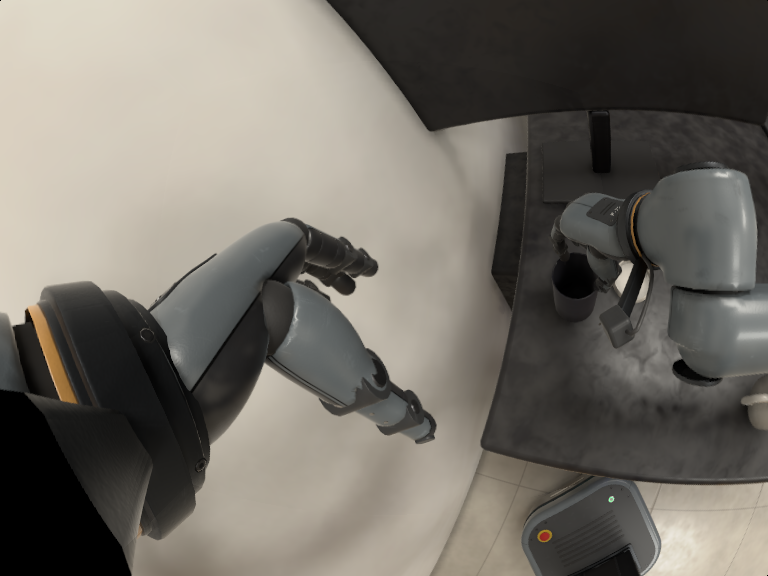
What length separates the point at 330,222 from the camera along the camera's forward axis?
0.335 m

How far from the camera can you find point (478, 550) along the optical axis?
814mm

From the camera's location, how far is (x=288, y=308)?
0.276 feet

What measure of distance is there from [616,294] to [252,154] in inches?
20.99

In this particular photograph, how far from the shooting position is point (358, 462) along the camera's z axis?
0.405 m

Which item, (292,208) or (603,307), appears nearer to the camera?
(292,208)

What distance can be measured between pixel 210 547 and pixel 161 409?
1.214 ft

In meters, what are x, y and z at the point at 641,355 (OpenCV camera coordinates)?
(0.384, 0.101, 0.301)

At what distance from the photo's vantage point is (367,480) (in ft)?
1.401

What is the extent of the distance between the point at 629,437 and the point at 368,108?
61.3cm

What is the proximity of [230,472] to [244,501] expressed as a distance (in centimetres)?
5.2

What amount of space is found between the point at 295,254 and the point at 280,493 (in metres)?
0.343

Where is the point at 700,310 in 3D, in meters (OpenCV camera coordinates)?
(0.177, 0.013, 0.091)

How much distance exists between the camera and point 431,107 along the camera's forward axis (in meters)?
0.439

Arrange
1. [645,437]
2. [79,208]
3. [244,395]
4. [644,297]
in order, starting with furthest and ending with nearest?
[644,297] → [645,437] → [79,208] → [244,395]

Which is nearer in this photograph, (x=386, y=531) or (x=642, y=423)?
(x=642, y=423)

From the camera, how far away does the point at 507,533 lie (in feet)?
2.609

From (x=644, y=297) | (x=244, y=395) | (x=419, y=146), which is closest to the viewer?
(x=244, y=395)

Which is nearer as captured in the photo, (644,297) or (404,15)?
(404,15)

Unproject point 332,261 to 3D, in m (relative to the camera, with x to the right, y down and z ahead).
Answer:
(-0.029, -0.015, 0.161)

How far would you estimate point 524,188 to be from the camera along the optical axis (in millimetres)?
858

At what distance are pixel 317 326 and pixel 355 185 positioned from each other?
0.312 metres

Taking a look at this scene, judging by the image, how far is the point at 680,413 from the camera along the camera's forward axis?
228 millimetres
